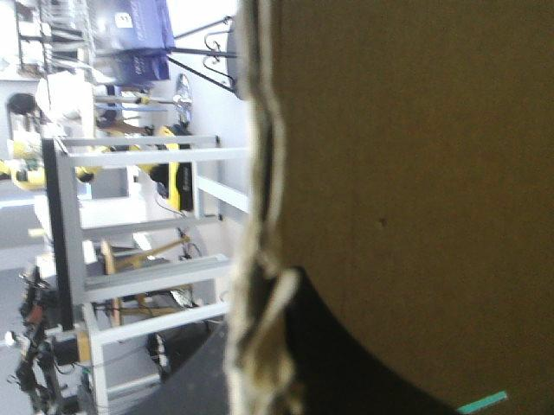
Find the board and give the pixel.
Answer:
(415, 173)

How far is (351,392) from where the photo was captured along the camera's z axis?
6.2cm

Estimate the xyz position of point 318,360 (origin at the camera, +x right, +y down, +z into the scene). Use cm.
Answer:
(0.8, 2.9, 7.3)

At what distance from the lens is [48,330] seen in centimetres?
219.8

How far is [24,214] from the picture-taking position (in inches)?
197.63

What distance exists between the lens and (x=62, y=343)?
2.115 m

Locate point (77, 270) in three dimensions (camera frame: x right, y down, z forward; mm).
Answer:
(-949, 408, 2089)

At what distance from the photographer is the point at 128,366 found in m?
2.842

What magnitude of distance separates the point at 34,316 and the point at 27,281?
2.226ft

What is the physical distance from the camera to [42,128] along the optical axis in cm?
440.5

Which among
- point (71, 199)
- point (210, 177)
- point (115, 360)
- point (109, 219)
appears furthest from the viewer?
point (109, 219)

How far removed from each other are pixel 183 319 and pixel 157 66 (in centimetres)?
148.5

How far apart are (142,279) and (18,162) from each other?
206.7cm

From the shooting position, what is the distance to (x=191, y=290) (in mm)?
4489

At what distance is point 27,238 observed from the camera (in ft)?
16.679

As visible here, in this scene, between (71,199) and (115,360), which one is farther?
(115,360)

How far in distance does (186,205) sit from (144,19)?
8.130ft
